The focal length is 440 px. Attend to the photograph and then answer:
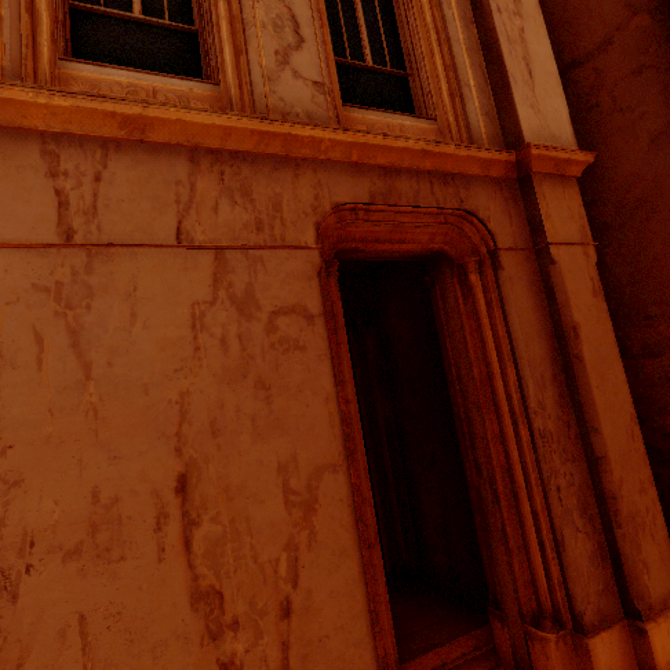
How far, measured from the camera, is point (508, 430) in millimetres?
3992

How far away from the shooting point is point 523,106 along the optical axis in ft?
14.3

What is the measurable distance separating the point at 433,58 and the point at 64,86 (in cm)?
351

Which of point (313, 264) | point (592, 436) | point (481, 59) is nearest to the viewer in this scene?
point (313, 264)

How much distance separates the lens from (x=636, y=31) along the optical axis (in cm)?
522

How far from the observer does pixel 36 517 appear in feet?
7.22

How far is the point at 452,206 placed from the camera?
398 cm

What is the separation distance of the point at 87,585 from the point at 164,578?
39cm

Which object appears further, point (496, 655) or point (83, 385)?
point (496, 655)

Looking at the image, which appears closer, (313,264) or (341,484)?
(341,484)

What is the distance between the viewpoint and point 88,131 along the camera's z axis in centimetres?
259

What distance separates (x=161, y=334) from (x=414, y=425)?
3.79 meters

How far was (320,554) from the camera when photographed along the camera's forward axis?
9.42ft

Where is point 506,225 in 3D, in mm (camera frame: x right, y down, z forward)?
(1604, -1052, 4260)

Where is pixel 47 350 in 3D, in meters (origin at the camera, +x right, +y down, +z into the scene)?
(-1.60, 0.08, 2.34)

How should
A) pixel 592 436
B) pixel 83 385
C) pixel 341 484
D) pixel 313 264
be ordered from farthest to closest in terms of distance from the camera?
pixel 592 436
pixel 313 264
pixel 341 484
pixel 83 385

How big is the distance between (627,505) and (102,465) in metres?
4.19

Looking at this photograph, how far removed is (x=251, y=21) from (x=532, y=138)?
2.81m

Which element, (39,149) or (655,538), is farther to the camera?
(655,538)

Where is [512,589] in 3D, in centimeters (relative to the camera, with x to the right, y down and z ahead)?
(149, 216, 402)

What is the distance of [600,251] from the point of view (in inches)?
215

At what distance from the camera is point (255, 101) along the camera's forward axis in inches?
129

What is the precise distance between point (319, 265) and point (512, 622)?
3491 millimetres
